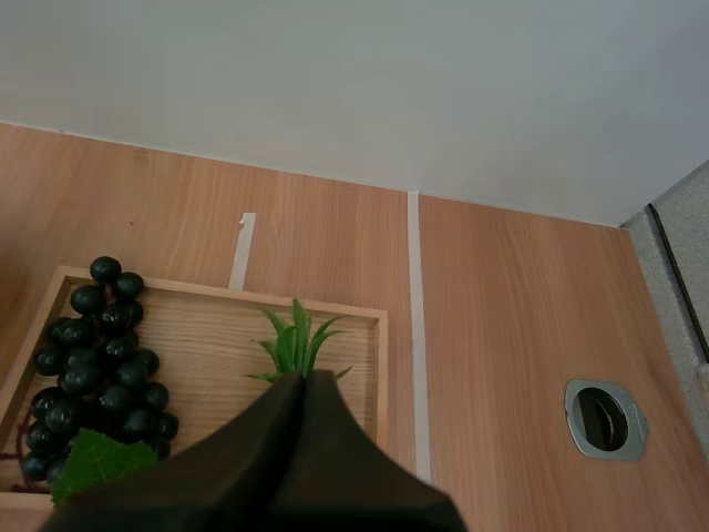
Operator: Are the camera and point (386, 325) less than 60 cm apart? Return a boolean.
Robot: True
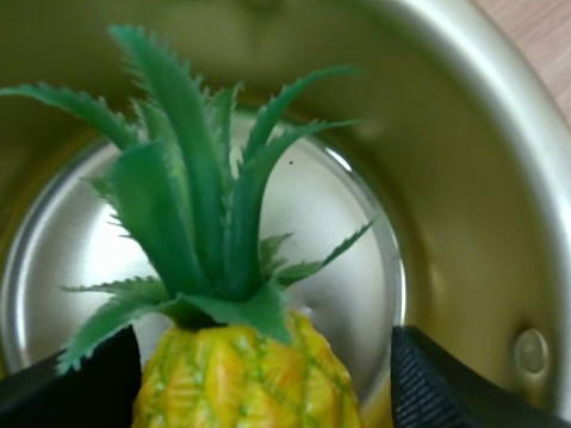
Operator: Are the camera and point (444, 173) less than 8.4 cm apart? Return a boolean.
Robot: False
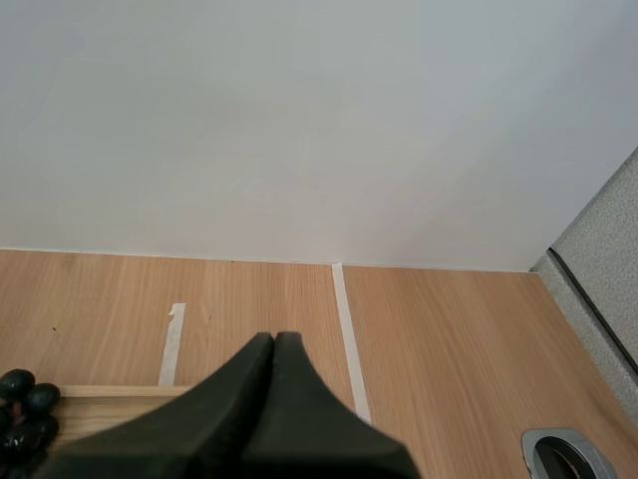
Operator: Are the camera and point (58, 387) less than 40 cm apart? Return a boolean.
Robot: True
